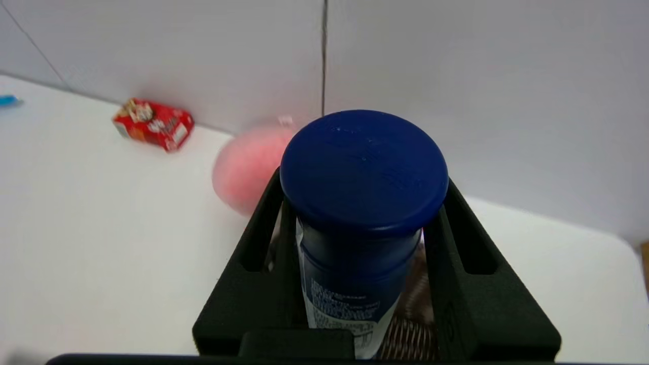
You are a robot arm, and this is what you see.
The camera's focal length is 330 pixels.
Check if the spot at pixel column 516, row 310 is closer to camera than the spot at pixel column 99, row 205.

Yes.

Any idea how far the spot at pixel column 516, row 310 is from the spot at pixel column 564, row 73? Roughly is fine. Answer in a sentence.

The distance from the spot at pixel column 516, row 310 to the spot at pixel column 564, row 73 is 27 cm.

closer to camera: the spot at pixel column 620, row 330 or the spot at pixel column 227, row 302? Answer in a sentence.

Of the spot at pixel column 227, row 302 and the spot at pixel column 620, row 330, the one nearer the lens is the spot at pixel column 227, row 302.

Tell me which of the spot at pixel column 93, row 234 and the spot at pixel column 564, row 73 is more distant from the lens. Answer in a sentence.

Between the spot at pixel column 93, row 234 and the spot at pixel column 564, row 73, the object deeper in the scene is the spot at pixel column 93, row 234.

Say the depth of the spot at pixel column 183, row 56. Roughly is fine. Answer in a sentence.

Seen from the camera, the spot at pixel column 183, row 56 lies at a depth of 38 cm.

I'd like to know the distance between the spot at pixel column 183, row 56 and the spot at pixel column 93, row 234. Roughly is fine. Answer in a sentence.

The vector from the spot at pixel column 183, row 56 to the spot at pixel column 93, row 234 has a length of 23 cm.

Taking depth into account, what's the distance between the spot at pixel column 99, row 205 and the spot at pixel column 227, row 302? Roughly is fine. Answer in a sentence.

From the spot at pixel column 99, row 205 to the spot at pixel column 227, row 302 it is 42 cm.

